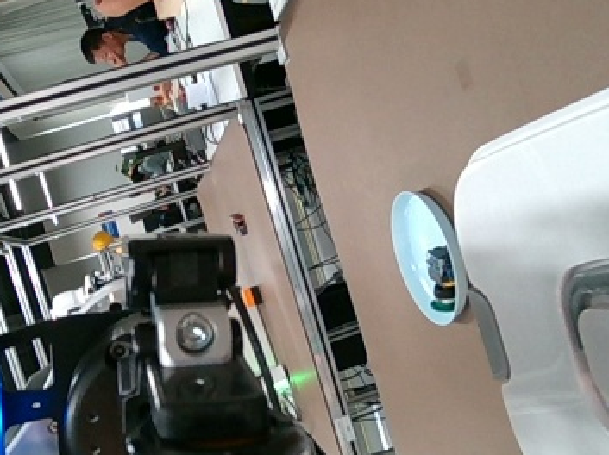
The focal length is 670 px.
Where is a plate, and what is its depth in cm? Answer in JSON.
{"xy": [423, 233], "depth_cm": 86.2}
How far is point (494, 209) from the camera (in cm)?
38.4
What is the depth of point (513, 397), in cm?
42.9
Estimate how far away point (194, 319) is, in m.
0.16
